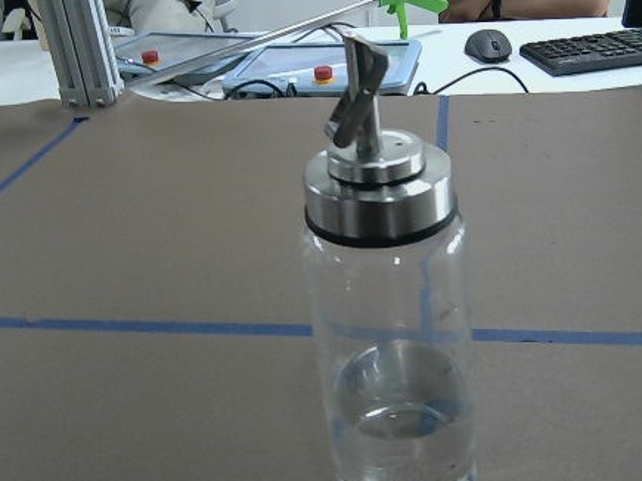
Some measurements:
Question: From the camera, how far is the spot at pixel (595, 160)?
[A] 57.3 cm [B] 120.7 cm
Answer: [A] 57.3 cm

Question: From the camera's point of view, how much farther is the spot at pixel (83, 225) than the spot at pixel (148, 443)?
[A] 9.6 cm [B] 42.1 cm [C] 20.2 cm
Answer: [C] 20.2 cm

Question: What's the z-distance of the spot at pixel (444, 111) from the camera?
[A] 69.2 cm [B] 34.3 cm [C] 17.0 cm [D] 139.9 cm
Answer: [A] 69.2 cm

